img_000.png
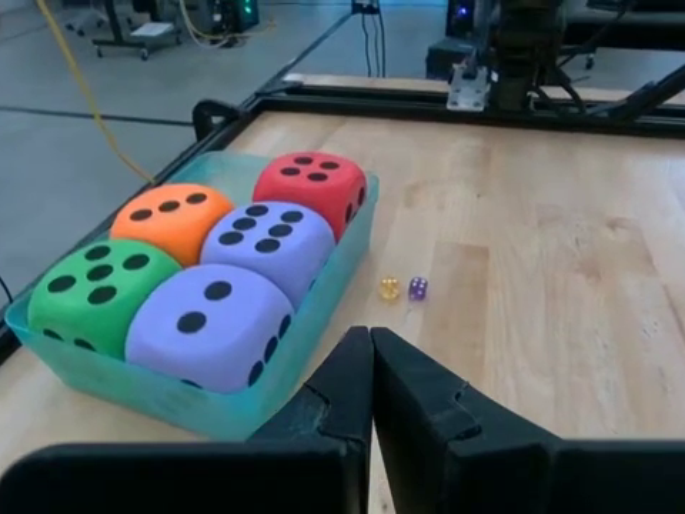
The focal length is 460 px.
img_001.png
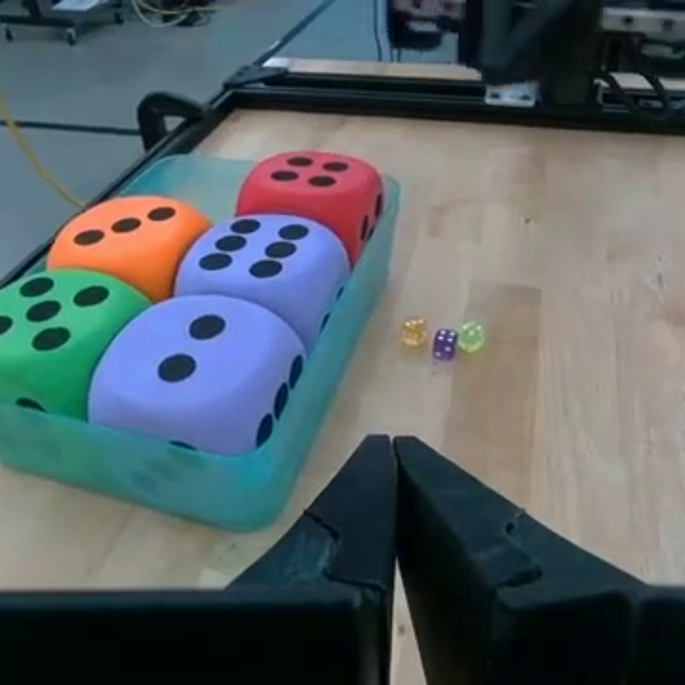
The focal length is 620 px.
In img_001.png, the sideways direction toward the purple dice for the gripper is left.
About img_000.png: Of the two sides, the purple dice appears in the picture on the left.
